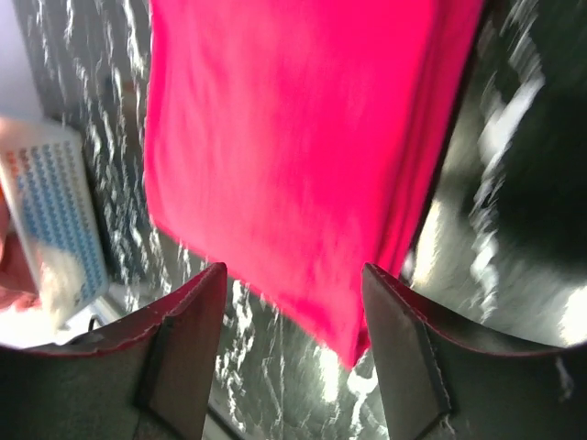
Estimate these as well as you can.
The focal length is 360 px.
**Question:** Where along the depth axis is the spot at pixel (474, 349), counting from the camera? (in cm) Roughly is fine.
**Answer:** 6 cm

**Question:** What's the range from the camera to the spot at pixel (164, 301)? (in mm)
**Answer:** 103 mm

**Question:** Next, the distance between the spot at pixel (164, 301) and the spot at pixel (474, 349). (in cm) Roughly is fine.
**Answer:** 8 cm

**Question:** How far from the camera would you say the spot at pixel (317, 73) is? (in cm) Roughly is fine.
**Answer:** 16 cm

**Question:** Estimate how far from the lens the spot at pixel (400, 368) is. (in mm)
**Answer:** 96 mm

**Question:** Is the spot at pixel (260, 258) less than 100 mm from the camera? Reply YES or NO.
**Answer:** NO

